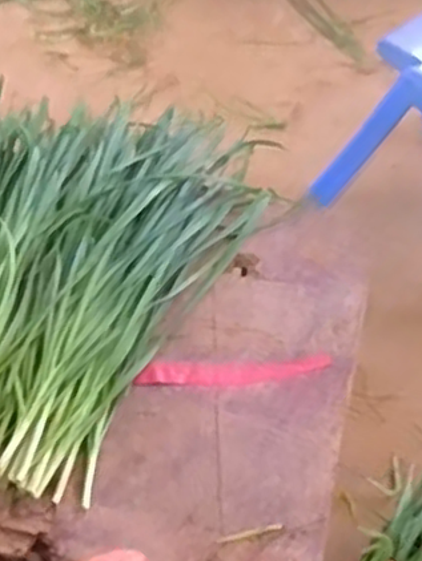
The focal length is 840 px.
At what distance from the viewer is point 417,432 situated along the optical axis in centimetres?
96.6

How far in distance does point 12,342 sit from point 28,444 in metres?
0.084

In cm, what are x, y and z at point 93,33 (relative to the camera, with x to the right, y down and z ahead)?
(-20.8, -43.4, 152.2)

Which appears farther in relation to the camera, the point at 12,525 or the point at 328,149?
the point at 328,149

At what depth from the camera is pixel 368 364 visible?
1048mm

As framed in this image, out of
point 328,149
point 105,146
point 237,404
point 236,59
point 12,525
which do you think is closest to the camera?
point 12,525

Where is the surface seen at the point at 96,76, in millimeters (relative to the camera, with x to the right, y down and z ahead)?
(-194, -343, 1446)

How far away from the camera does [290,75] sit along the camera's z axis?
1506 millimetres

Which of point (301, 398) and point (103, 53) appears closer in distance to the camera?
point (301, 398)

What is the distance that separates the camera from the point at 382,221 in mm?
1253

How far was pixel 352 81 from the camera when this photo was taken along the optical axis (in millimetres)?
1514

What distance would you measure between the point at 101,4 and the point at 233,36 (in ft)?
0.824

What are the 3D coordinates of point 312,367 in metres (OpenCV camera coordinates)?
(0.079, 0.069, 0.661)

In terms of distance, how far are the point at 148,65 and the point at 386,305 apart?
638mm

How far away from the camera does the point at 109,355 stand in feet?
2.047

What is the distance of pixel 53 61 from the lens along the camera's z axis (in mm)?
1456

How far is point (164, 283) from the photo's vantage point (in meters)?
0.693

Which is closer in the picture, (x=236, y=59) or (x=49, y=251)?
(x=49, y=251)

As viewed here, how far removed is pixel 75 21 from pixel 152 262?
0.976 meters

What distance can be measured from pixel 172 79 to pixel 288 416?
3.168 ft

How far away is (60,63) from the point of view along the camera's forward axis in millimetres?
1459

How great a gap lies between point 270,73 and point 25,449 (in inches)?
42.84

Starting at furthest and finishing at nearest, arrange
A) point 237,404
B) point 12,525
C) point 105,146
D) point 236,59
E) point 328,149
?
1. point 236,59
2. point 328,149
3. point 105,146
4. point 237,404
5. point 12,525
